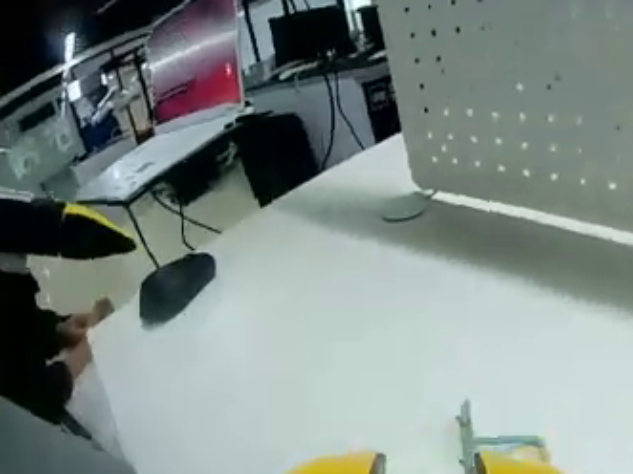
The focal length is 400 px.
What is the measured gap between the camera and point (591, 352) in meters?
0.189

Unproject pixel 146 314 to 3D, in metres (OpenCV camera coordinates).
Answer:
(-0.180, 0.075, 0.389)

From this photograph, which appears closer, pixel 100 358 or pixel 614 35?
pixel 614 35

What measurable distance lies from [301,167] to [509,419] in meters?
2.545

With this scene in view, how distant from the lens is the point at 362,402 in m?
0.225

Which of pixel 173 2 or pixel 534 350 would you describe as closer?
pixel 534 350

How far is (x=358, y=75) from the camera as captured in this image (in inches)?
84.85

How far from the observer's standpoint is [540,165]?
0.967 ft

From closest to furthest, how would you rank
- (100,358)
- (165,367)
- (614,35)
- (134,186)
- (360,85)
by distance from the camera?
(614,35) < (165,367) < (100,358) < (134,186) < (360,85)

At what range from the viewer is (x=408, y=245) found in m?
0.359

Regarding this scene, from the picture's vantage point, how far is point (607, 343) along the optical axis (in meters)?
0.189

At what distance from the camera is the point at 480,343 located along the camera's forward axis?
0.231 metres

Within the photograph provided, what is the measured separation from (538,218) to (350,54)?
2.807 meters

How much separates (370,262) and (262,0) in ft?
19.372

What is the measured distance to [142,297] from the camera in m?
0.395

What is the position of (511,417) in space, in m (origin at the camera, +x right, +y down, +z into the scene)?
(0.098, 0.096, 0.178)

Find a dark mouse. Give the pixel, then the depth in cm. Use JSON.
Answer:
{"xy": [174, 291], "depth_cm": 39.7}

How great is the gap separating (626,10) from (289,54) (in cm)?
286.0
